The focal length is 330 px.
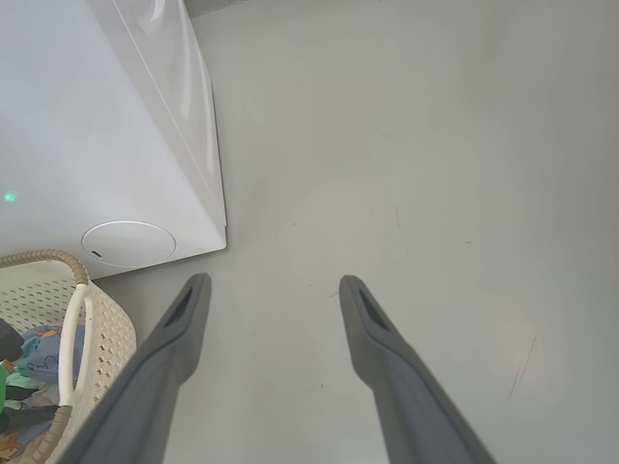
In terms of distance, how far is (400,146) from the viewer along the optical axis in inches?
20.35

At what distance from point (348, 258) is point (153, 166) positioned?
9.95 inches

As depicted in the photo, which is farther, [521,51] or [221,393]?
[521,51]

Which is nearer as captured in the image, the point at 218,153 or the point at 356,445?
the point at 356,445

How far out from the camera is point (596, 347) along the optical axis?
346mm

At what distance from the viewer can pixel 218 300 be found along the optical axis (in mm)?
407

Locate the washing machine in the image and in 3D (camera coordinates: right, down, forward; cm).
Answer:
[40, 126], at (-20.4, -8.1, 22.3)

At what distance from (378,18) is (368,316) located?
816mm

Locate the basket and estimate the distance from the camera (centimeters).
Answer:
(106, 324), 31.0 centimeters

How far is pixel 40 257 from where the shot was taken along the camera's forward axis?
31.5cm

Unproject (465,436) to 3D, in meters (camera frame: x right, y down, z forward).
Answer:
(0.027, 0.036, 0.061)

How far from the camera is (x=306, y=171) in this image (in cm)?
51.1

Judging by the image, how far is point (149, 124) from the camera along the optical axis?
0.818ft

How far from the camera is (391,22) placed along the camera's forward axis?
2.359 ft

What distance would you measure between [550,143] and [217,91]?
1.853 ft

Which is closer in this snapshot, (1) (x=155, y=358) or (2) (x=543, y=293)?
(1) (x=155, y=358)

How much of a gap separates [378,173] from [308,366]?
0.929ft

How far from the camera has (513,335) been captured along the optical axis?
36.0 cm

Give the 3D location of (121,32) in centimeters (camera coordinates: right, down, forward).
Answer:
(-13.5, -14.5, 21.8)
